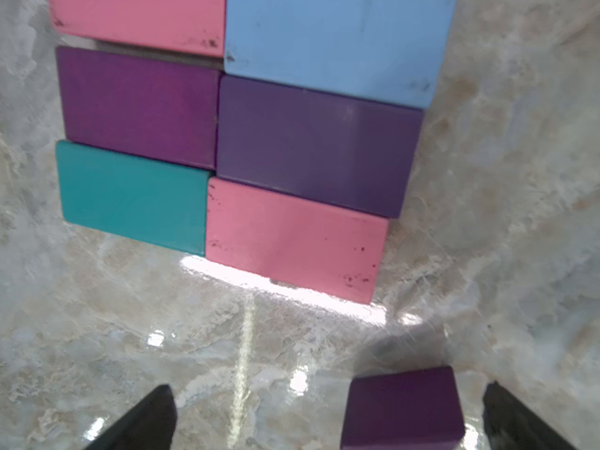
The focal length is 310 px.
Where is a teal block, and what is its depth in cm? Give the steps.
Pixel: (128, 195)
Edge pixels: (122, 236), (139, 157)
Size in the image = sqrt((139 - 122)^2 + (236 - 157)^2) = 81 px
Real size: about 3.0 cm
Depth = focal length * real size / size in the image = 310 * 3.0 / 81 = 11.5 cm
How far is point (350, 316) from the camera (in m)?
0.127
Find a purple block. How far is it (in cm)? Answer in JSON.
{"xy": [140, 106], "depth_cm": 10.5}
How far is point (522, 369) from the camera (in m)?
0.119
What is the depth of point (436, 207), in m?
0.108
